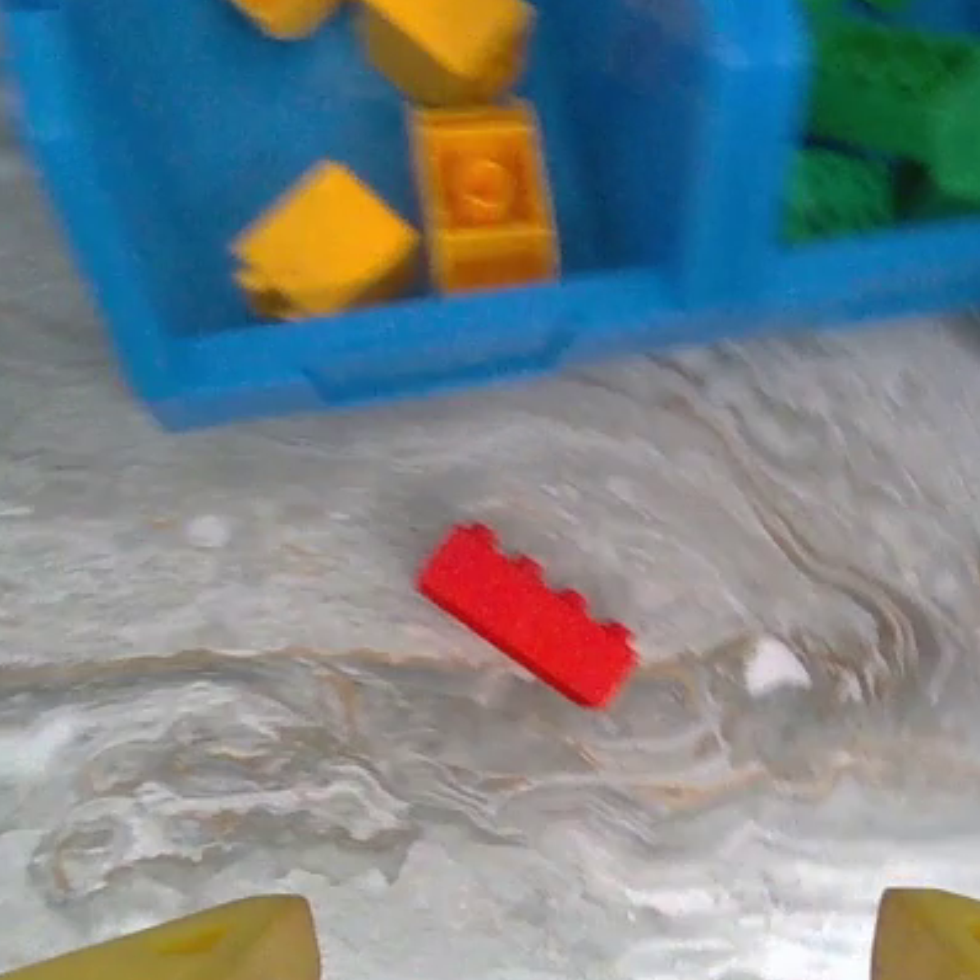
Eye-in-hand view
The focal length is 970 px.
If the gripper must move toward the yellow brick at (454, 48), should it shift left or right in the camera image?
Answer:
left
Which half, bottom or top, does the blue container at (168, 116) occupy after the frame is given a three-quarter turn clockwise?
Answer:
bottom
